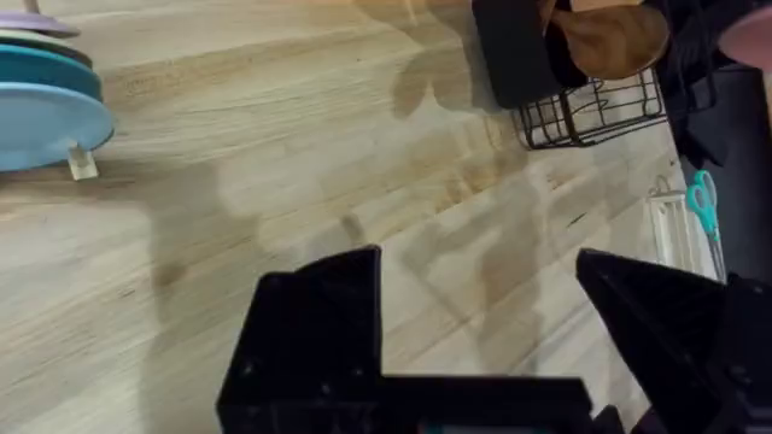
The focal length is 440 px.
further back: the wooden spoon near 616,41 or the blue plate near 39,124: the wooden spoon
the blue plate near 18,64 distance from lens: 23 centimetres
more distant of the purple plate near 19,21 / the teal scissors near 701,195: the teal scissors
